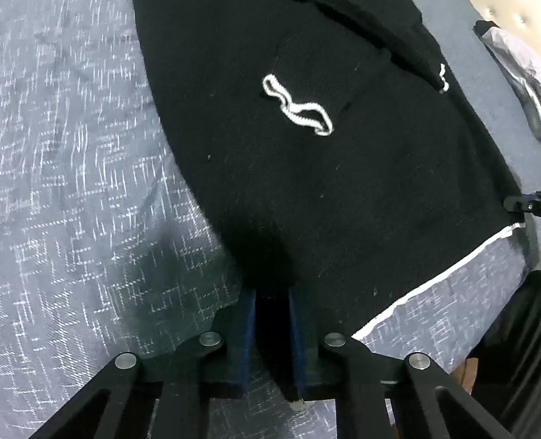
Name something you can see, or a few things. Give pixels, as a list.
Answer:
- bed (22,129)

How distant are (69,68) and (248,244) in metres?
0.17

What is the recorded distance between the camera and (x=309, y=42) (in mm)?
200

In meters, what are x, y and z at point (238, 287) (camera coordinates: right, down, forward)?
(-0.017, 0.037, 0.147)

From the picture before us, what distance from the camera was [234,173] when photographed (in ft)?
0.52

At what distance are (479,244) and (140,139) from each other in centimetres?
30.2

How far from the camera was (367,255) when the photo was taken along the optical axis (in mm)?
176

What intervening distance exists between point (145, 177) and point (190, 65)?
0.09m

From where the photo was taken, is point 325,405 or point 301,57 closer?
point 325,405

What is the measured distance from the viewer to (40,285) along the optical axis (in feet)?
0.35

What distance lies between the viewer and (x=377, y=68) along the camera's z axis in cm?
23.2

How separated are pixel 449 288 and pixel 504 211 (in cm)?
14.8

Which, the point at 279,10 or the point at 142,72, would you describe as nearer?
the point at 142,72

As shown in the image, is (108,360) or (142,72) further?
(142,72)

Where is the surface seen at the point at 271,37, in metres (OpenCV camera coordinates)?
(0.001, -0.147, 0.187)

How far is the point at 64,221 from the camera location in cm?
12.0

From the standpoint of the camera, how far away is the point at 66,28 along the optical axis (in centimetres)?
12.9

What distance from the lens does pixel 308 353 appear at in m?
0.08
